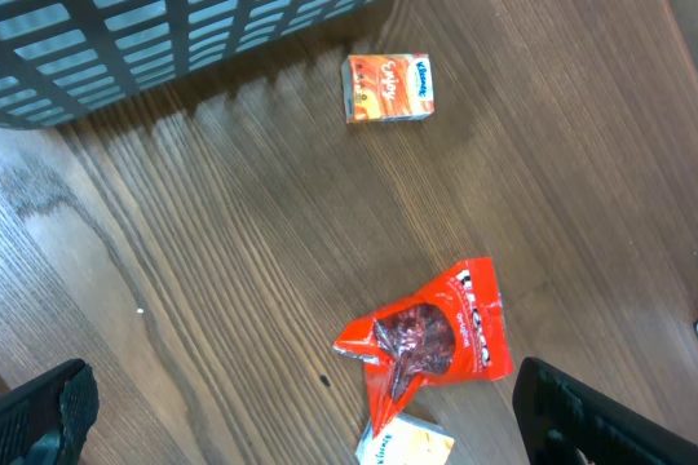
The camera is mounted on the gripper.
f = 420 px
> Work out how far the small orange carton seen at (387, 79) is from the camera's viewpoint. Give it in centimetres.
around 35.0 centimetres
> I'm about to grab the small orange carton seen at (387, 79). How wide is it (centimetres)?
around 5.4 centimetres
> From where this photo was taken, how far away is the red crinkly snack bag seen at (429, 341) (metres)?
around 0.343 metres
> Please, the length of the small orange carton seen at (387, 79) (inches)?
around 3.1 inches
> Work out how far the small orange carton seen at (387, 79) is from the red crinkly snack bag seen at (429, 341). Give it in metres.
around 0.220 metres
